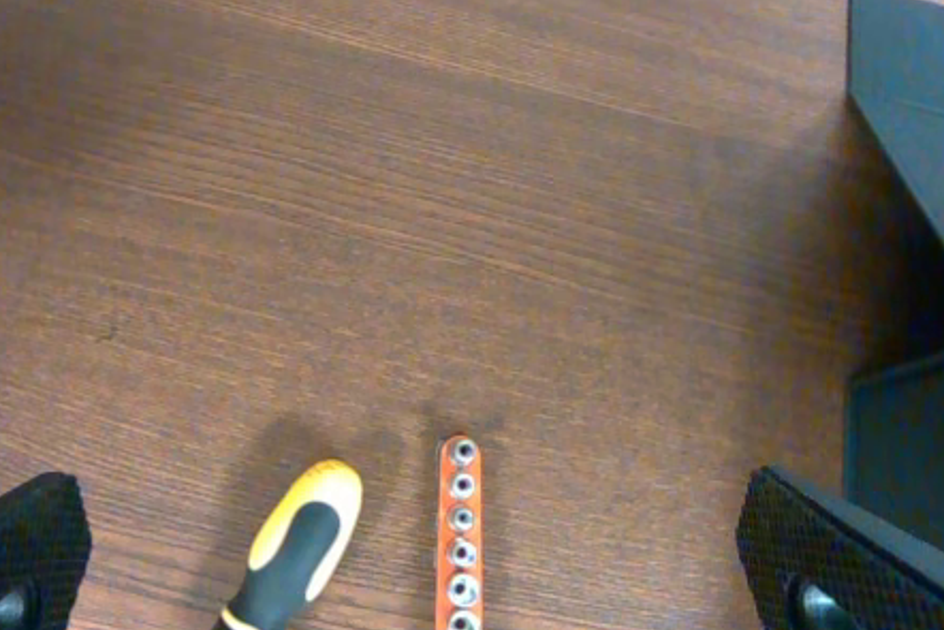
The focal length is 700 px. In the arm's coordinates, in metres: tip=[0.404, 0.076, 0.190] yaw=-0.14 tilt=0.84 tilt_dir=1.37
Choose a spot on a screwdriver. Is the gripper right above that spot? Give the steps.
Screwdriver: at (310, 526)
Going straight down, the gripper lands at: (378, 527)
Offset right in the picture ≈ -0.025 m
Offset up in the picture ≈ -0.001 m
Picture right, in the arm's axes = (cos(yaw), sin(yaw)) = (cos(-0.14), sin(-0.14)) = (0.990, -0.140)
Picture up, in the arm's axes = (-sin(yaw), cos(yaw)) = (0.140, 0.990)
Move = offset right × picture right + offset up × picture up = -0.025 × (0.990, -0.140) + (-0.001) × (0.140, 0.990) = (-0.025, 0.003) m
New position = tip + move = (0.404, 0.076) + (-0.025, 0.003) = (0.379, 0.079) m
Distance to move = √((-0.025)² + 0.003²) = 0.025 m
Lined up (within 0.02 m)? 0.025 ≥ 0.02, so no
